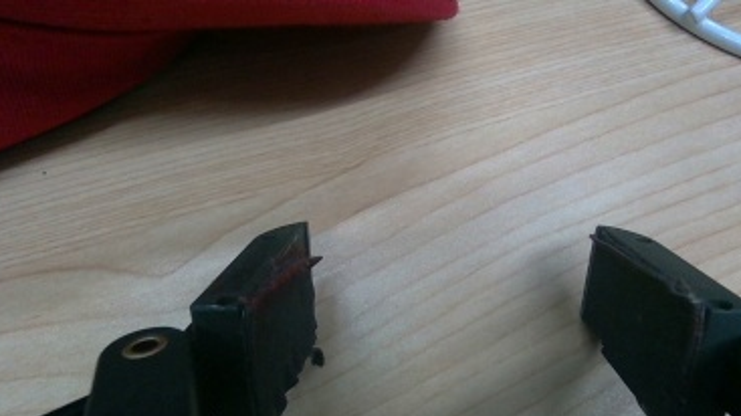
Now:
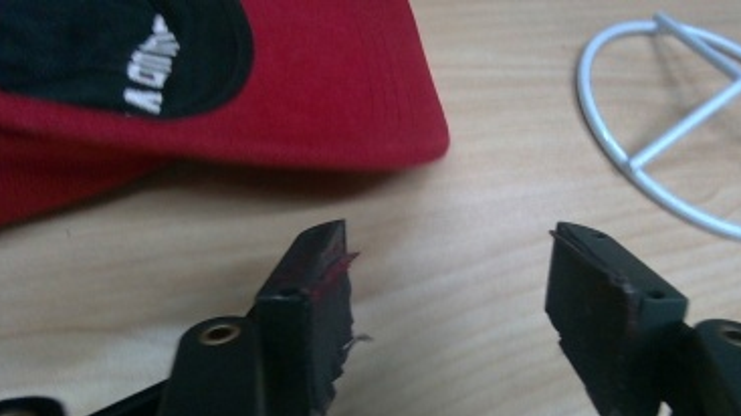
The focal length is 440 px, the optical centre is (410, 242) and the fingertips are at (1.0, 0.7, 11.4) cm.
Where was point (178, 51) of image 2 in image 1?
out of view
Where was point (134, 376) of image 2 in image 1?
[122, 313]
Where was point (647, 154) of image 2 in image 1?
[712, 0]
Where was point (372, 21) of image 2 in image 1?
out of view
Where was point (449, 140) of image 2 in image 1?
[460, 17]
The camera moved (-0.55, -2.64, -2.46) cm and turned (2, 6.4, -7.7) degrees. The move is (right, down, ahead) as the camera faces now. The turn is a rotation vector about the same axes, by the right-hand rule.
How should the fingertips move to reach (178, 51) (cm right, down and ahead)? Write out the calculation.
Same point in image 1: out of view, so can't triangulate
Depth ≈ 15.4 cm
Right of the camera = (x - centre x) × depth / focal length = (178 - 410) × 15.4 / 440 = -8.1 cm
Down from the camera = (y - centre y) × depth / focal length = (51 - 242) × 15.4 / 440 = -6.7 cm
From the fingertips = (right, down, depth) - fingertips = (-8.1, -6.7, 15.4) - (1.0, 0.7, 11.4) = (-9.1, -7.4, 4.0) cm
Between the fingers? no
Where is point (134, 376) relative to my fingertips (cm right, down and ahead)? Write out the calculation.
Same point in image 1: (122, 313)
Lens distortion: small
Without the rotation = (122, 313) rotated by (-2, -6.4, 7.7) degrees = (35, 289)
Parallax in x = 35 - 134 = -99 px
Pixels from centre = 35 - 410 = -375 px
Depth = (focal length × move right - pixels from centre × move ahead) / parallax = (440 × (-0.55) - (-375) × (-2.46)) / (-99) = (-242 - 922.5) / (-99) = -1164.5 / (-99) = 11.8 cm
Right of the camera = (x - centre x) × depth / focal length = (134 - 410) × 11.8 / 440 = -7.4 cm
Down from the camera = (y - centre y) × depth / focal length = (376 - 242) × 11.8 / 440 = 3.6 cm
From the fingertips = (right, down, depth) - fingertips = (-7.4, 3.6, 11.8) - (1.0, 0.7, 11.4) = (-8.4, 2.9, 0.4) cm
Between the fingers? no
